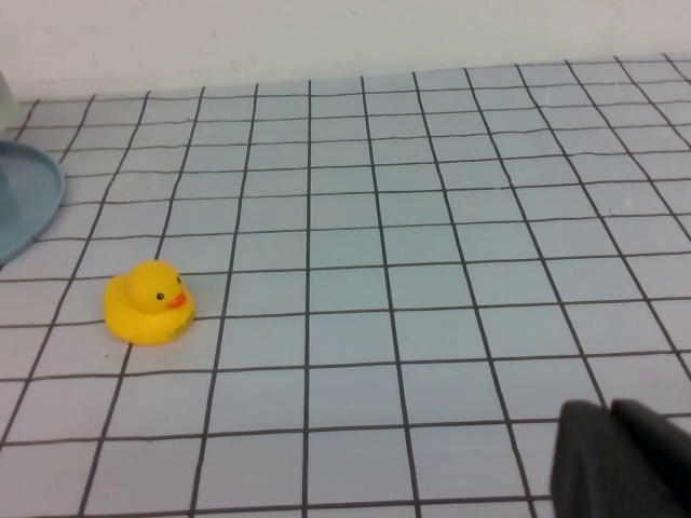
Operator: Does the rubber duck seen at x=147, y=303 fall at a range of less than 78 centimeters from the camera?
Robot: Yes.
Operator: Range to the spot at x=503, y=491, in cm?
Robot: 27.2 centimeters.
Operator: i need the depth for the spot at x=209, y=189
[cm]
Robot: 43.5 centimeters.
